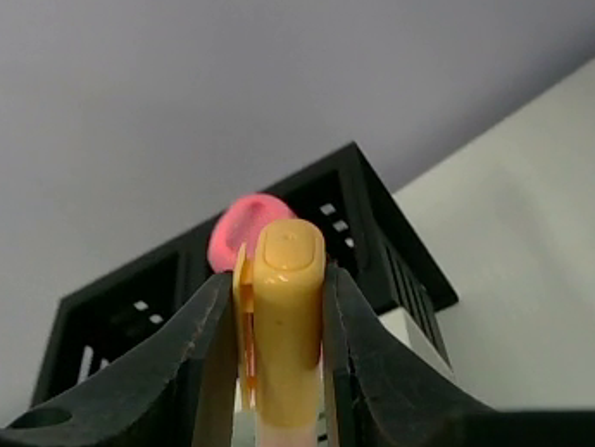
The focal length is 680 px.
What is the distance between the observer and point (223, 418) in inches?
5.09

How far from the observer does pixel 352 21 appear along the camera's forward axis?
44.5 centimetres

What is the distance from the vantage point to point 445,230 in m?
0.448

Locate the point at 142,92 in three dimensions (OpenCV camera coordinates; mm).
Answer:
(-101, -85, 442)

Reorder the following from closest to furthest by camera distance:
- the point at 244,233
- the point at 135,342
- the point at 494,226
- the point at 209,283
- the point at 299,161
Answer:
1. the point at 209,283
2. the point at 244,233
3. the point at 135,342
4. the point at 494,226
5. the point at 299,161

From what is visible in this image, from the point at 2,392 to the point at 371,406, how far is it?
0.547 metres

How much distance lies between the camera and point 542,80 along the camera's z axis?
1.636 feet

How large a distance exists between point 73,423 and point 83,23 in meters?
0.384

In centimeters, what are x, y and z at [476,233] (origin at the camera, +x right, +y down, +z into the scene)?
(11.3, 0.6, 43.0)

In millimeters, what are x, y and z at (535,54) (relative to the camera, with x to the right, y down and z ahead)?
(172, -123, 486)

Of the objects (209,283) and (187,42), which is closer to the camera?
(209,283)

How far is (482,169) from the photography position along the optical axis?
1.536 feet

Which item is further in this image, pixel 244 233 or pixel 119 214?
pixel 119 214

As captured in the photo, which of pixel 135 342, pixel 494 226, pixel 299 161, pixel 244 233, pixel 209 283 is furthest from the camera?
pixel 299 161

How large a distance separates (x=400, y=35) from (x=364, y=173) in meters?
0.180

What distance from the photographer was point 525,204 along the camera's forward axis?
1.396ft

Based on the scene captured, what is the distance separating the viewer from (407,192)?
0.495 metres

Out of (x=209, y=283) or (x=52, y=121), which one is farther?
(x=52, y=121)

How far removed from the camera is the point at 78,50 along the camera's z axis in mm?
420

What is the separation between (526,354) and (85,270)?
31.6cm

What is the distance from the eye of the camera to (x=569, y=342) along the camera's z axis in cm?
34.5

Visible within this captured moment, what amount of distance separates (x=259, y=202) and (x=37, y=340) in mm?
320
